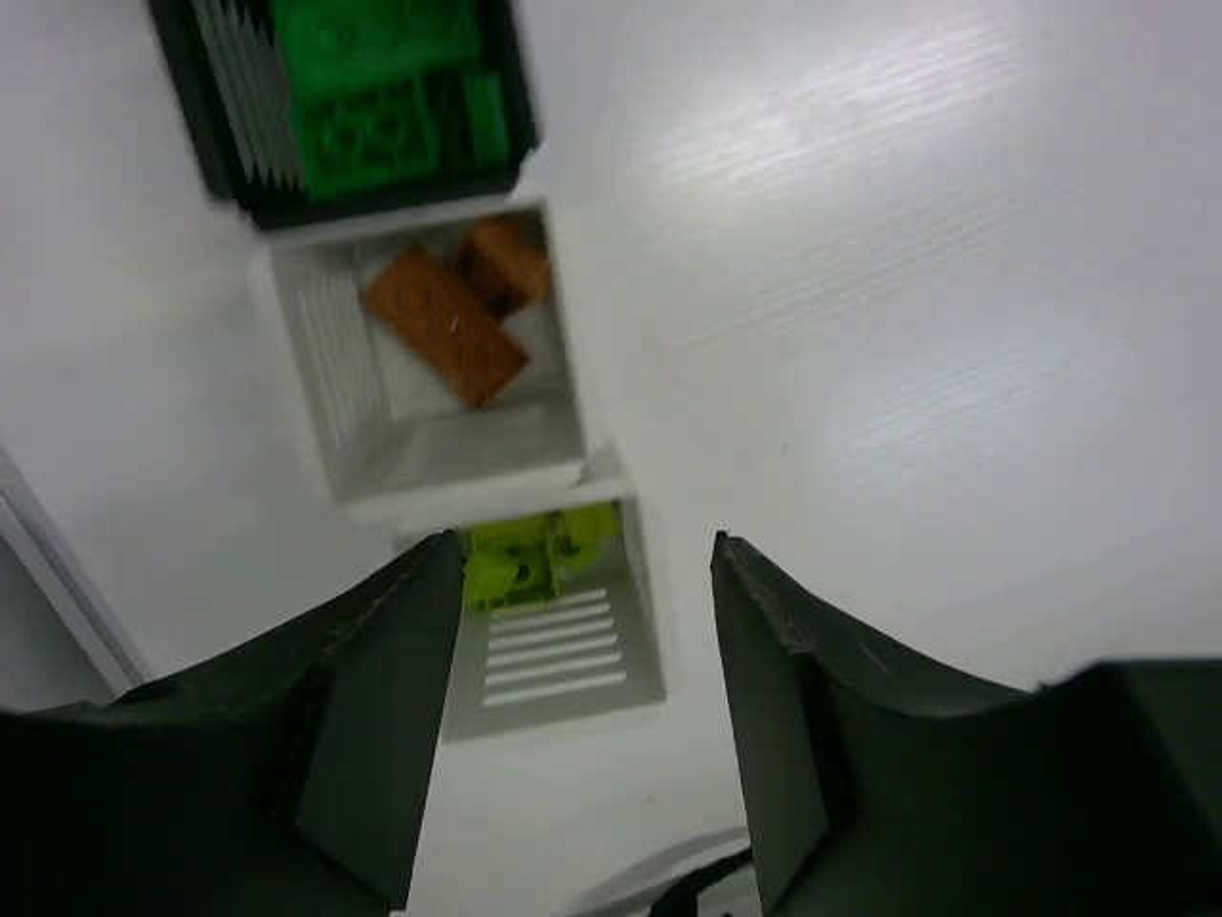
Of the pair the tiny red plastic lego brick near [417, 297] and the black container, the one farther out is the tiny red plastic lego brick.
The true length of the tiny red plastic lego brick near [417, 297], not its pixel size, is 2.5 inches.
Edge to edge, the tiny red plastic lego brick near [417, 297] spans 1.2 inches.
